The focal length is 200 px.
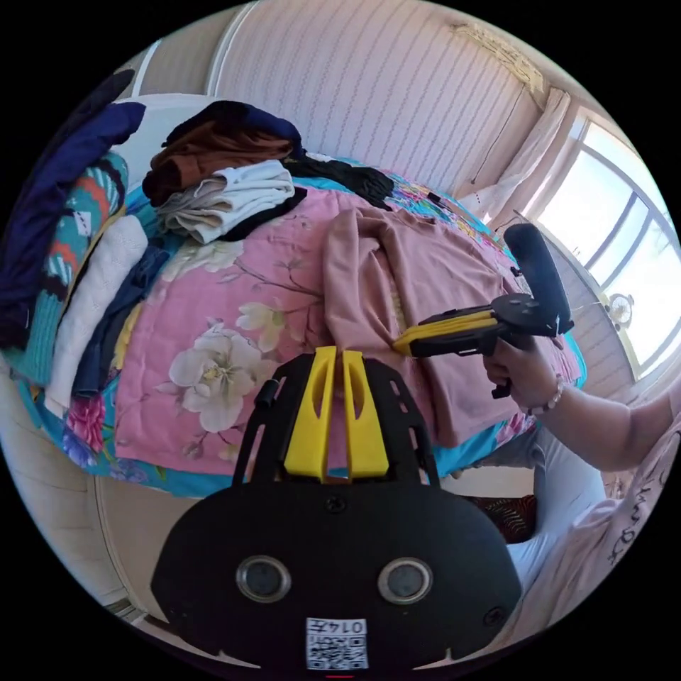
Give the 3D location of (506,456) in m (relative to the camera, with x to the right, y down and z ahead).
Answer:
(0.553, 0.364, 0.482)

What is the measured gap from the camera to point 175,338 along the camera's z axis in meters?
0.205

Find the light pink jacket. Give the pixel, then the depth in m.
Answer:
[425, 284], 0.398 m

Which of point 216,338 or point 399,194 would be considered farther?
point 399,194

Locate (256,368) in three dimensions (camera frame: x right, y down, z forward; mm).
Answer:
(-101, 23, 220)

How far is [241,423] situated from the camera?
7.56 inches

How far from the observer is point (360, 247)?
37.7 cm

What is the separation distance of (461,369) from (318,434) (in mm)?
315

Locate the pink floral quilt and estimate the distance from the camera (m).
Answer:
[213, 319], 0.231 m

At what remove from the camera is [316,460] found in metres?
0.063

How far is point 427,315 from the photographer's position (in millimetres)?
341

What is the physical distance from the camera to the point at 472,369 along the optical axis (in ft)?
1.022

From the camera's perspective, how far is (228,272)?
279 mm

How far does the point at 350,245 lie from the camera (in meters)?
0.337

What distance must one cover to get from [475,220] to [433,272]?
1.519 m

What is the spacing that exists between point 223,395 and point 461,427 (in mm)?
322

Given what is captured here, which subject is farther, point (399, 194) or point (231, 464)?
point (399, 194)

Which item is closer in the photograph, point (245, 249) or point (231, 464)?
point (231, 464)

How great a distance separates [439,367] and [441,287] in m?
0.224
